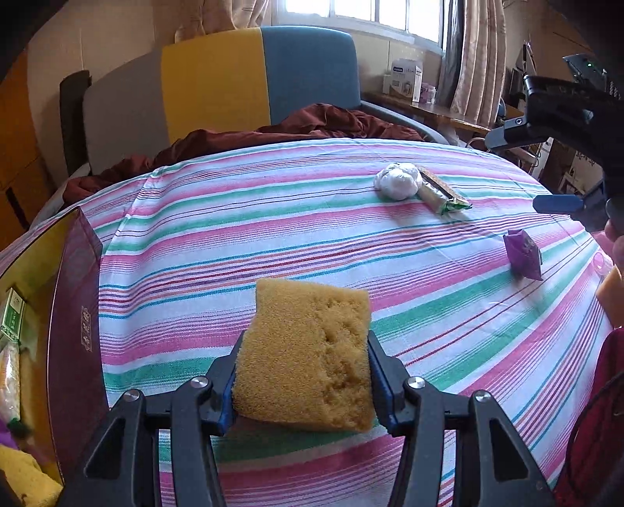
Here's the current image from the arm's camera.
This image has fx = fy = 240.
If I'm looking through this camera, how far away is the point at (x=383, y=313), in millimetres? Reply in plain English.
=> The distance between the lens and the point at (x=383, y=313) is 141 mm.
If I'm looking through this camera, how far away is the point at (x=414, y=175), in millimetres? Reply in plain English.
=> The distance between the lens and the point at (x=414, y=175) is 212 mm.
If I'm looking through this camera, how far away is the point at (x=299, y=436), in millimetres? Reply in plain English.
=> The distance between the lens and the point at (x=299, y=436) is 91 mm.
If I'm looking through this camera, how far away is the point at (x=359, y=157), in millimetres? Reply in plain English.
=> The distance between the lens and the point at (x=359, y=157) is 313 mm.
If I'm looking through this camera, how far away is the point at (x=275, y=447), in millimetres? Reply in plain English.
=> The distance between the lens and the point at (x=275, y=447) is 87 mm.
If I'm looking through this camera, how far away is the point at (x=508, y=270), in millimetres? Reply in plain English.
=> The distance between the lens and the point at (x=508, y=270) is 168 mm.
